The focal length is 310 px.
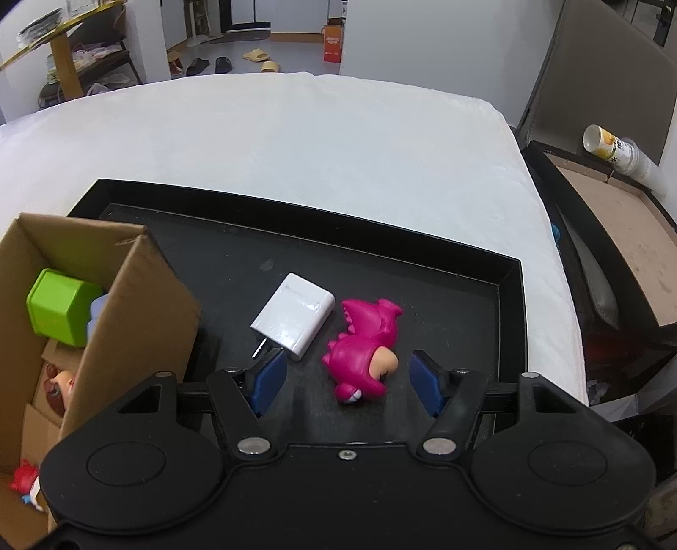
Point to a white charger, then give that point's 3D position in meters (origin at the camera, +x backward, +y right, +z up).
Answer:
(294, 317), at (-0.198, -0.034, -0.024)

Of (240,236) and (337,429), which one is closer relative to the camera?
(337,429)

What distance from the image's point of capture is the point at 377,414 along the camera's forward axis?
0.188 metres

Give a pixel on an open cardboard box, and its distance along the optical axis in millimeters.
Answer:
(140, 313), 124 millimeters

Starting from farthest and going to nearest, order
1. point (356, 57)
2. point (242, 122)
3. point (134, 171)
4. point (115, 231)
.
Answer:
point (356, 57)
point (242, 122)
point (134, 171)
point (115, 231)

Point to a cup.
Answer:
(612,146)

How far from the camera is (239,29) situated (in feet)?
7.629

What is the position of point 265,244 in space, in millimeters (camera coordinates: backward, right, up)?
(-252, -68, 29)

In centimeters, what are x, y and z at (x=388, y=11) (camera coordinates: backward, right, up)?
(-100.5, 17.7, 118.4)

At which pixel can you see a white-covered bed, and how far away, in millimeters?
(296,140), 358 millimeters

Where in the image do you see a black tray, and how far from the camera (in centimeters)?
(466, 305), 23.4 centimeters

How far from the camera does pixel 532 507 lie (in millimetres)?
36

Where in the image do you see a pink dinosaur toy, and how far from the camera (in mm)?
[364,351], 178 mm

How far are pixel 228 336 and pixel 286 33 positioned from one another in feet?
9.284

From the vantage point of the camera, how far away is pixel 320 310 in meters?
0.203

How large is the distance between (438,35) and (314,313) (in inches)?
57.63

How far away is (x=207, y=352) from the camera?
0.657 feet

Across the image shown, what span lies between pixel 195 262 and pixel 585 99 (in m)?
0.736

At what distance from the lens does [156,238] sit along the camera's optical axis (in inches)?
9.86

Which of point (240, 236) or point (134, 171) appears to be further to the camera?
point (134, 171)

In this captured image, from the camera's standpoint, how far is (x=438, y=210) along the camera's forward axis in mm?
298

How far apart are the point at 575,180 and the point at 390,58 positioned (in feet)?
3.891

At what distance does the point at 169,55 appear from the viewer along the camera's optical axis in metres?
1.449
